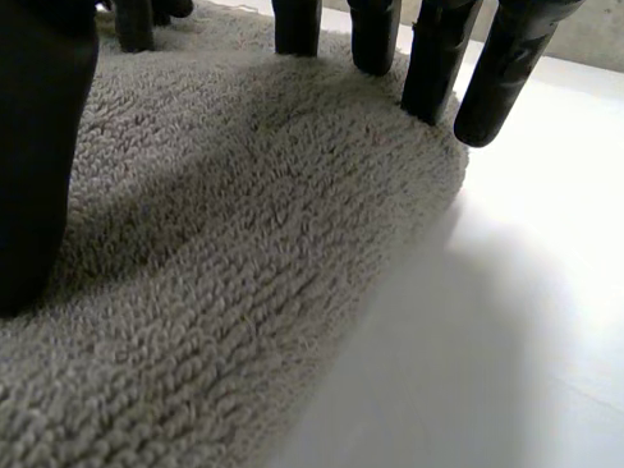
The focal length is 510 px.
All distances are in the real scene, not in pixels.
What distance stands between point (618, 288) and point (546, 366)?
60 millimetres

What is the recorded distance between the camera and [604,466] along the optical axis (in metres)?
0.122

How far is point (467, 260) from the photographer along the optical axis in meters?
0.193

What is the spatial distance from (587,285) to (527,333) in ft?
0.144

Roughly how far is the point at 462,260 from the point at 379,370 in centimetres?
7.2

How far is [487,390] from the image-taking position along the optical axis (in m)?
0.137

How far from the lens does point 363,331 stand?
15.0 centimetres

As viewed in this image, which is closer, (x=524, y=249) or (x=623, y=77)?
(x=524, y=249)

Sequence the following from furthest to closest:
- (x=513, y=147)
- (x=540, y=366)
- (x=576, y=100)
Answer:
(x=576, y=100) > (x=513, y=147) > (x=540, y=366)

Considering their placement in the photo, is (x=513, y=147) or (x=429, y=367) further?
(x=513, y=147)

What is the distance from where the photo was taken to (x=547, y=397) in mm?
138

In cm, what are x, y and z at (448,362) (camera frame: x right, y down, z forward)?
(3.8, 3.6, 14.4)

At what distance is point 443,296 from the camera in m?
0.171

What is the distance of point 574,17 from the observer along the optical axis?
23.03 inches

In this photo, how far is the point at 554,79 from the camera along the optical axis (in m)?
0.519

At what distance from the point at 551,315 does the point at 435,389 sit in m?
0.058

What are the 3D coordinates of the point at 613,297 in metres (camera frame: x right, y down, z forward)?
(0.104, 0.022, 0.181)

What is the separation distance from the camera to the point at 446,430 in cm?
12.4

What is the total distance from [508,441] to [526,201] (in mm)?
151

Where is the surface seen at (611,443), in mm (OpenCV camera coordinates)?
(74, 52, 128)

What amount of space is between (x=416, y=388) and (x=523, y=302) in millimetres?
61

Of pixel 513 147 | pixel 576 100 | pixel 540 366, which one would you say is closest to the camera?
pixel 540 366

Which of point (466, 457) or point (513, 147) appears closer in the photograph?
point (466, 457)
